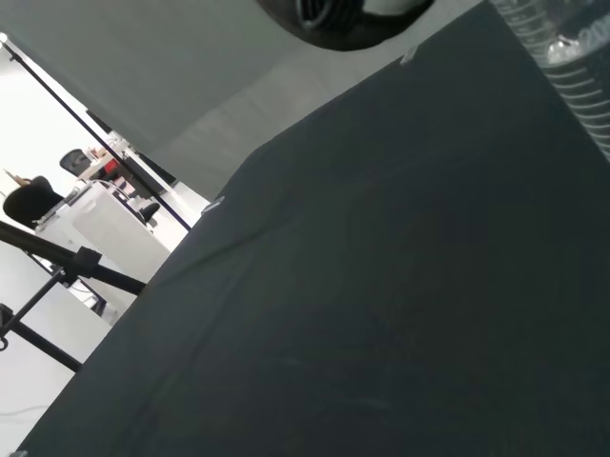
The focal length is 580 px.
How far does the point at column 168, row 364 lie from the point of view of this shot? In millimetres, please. 509 millimetres
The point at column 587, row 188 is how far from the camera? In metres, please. 0.302 metres
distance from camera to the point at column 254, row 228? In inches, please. 25.5 inches
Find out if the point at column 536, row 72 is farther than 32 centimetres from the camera Yes
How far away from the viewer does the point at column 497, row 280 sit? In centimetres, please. 29.5 centimetres
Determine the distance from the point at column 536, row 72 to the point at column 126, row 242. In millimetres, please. 2640 millimetres
